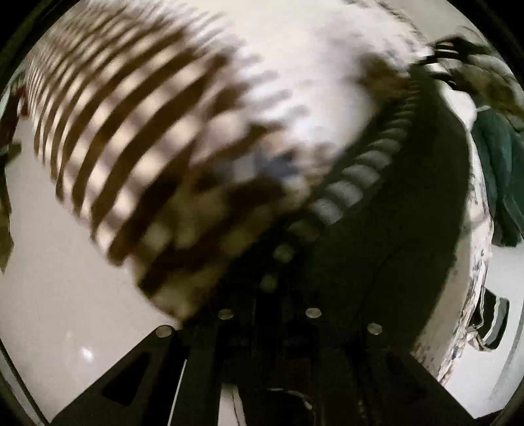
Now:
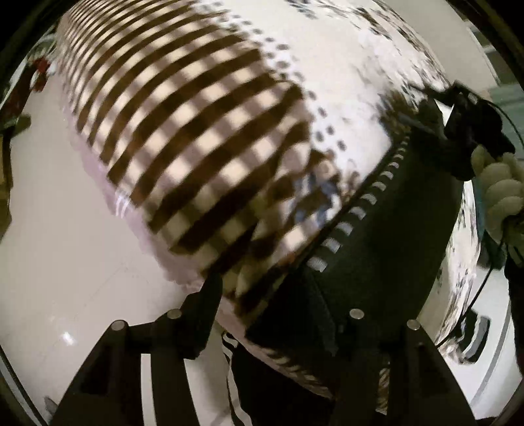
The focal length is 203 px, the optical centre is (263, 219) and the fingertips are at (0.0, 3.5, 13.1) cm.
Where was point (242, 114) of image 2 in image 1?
[157, 99]
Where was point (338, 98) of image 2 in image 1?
[293, 59]
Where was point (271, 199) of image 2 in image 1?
[194, 191]
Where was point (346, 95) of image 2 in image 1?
[305, 57]
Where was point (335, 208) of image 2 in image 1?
[299, 194]
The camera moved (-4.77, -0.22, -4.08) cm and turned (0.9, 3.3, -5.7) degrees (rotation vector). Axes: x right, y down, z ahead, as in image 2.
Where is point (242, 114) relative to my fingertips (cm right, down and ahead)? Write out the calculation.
Match in image 1: (157, 99)
Lens distortion: too large to triangulate
Estimated depth ≈ 13.6 cm
Right of the camera ≈ -1.5 cm
Down from the camera ≈ -7.8 cm
From the fingertips = (right, down, depth) - fingertips = (-1.5, -7.8, 13.6) - (0.0, 3.5, 13.1) = (-1.5, -11.3, 0.5) cm
Is that point where the fingertips would close? no
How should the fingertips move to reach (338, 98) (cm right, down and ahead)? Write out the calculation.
Match in image 1: (293, 59)
Lens distortion: too large to triangulate
Estimated depth ≈ 17.3 cm
Right of the camera ≈ 7.8 cm
Down from the camera ≈ -12.6 cm
From the fingertips = (right, down, depth) - fingertips = (7.8, -12.6, 17.3) - (0.0, 3.5, 13.1) = (7.8, -16.1, 4.2) cm
Is that point where the fingertips would close? no
